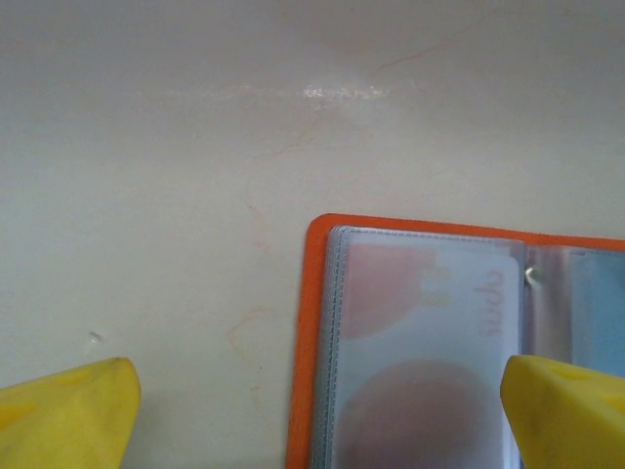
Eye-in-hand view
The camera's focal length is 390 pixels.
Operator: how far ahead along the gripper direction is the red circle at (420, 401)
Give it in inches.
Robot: 0.6 inches
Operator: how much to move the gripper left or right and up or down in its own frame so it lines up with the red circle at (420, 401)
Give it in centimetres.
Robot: right by 3.2 centimetres / down by 2.7 centimetres
